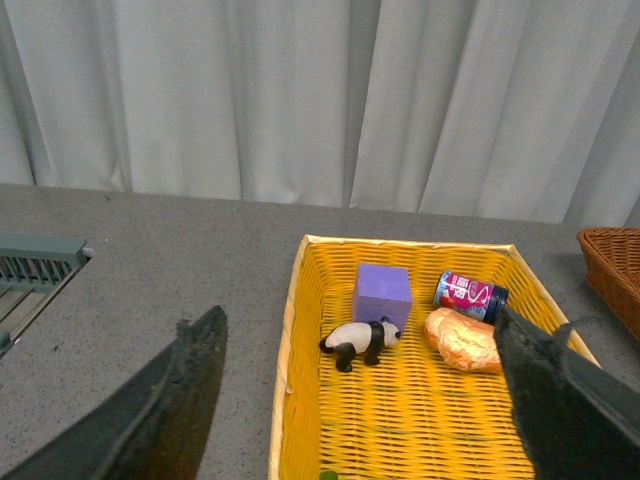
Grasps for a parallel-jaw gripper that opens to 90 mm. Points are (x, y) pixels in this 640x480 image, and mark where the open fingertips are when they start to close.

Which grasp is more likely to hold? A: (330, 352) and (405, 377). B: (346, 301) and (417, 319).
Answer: B

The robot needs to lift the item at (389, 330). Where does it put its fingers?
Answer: [[345, 306], [416, 328]]

